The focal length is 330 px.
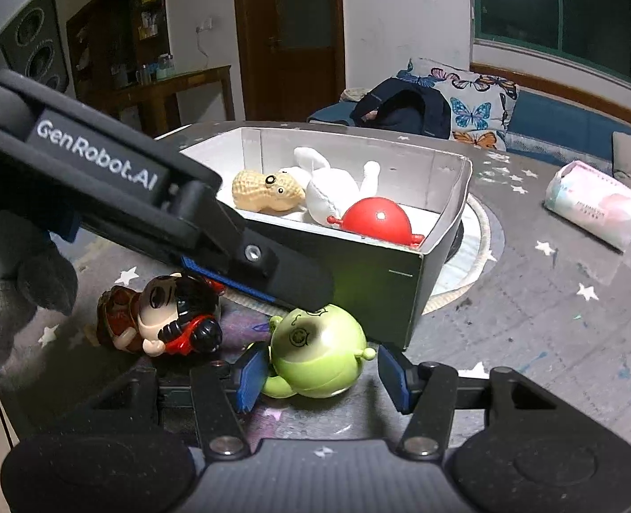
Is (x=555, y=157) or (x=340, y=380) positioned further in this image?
(x=555, y=157)

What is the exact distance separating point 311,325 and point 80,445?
10.3cm

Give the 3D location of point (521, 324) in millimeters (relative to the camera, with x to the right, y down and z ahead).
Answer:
(149, 48, 204)

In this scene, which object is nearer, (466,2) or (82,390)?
(82,390)

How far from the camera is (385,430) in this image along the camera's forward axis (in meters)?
0.155

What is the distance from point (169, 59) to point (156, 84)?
0.720 meters

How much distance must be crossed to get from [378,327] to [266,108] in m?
2.471

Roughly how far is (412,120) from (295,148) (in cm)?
99.8

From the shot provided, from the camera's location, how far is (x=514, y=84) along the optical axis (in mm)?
1257

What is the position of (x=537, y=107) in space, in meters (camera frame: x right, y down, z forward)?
(1.129, -0.782, 1.303)

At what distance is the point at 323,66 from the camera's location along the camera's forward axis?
2.005 metres

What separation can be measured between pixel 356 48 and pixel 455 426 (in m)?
2.174

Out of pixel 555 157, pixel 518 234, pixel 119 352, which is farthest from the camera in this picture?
pixel 555 157

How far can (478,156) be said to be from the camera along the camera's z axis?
1.601ft

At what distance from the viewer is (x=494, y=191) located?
0.381m

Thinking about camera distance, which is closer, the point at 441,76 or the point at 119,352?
the point at 119,352

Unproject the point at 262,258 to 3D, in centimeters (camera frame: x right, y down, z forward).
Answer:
(-2.0, 0.1, 12.4)

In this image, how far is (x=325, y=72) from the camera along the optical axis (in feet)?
6.619

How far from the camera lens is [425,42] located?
162.4cm

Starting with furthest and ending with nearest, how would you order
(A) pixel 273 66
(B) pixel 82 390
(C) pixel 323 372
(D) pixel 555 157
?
(A) pixel 273 66, (D) pixel 555 157, (B) pixel 82 390, (C) pixel 323 372

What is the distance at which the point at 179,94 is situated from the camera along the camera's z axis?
8.128 ft

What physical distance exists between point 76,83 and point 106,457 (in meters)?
4.594

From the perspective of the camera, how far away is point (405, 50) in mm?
1692
